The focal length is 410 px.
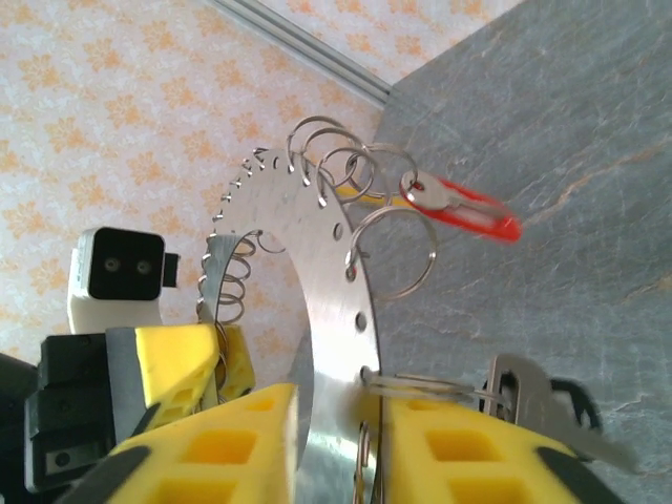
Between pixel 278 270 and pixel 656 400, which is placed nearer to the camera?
pixel 656 400

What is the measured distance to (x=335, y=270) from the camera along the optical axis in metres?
0.099

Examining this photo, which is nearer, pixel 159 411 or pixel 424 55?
pixel 159 411

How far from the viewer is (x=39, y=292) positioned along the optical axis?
2.025 ft

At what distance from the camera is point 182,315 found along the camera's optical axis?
70.2 centimetres

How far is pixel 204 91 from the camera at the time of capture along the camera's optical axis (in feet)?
2.338

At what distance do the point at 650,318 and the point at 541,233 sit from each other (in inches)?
4.52

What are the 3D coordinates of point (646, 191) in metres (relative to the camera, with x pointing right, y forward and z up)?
(0.214, 0.284, 0.040)

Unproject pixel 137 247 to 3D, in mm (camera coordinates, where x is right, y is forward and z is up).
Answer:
(-121, 243, 1)

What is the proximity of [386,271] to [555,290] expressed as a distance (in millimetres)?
259

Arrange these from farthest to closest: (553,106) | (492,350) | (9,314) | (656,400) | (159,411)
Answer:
(9,314) → (553,106) → (492,350) → (656,400) → (159,411)

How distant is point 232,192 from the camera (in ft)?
0.523

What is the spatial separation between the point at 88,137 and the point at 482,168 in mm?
592

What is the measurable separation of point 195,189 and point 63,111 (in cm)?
22.4

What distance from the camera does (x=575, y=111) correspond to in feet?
1.198

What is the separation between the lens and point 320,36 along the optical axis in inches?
29.71

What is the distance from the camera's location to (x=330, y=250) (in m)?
0.101
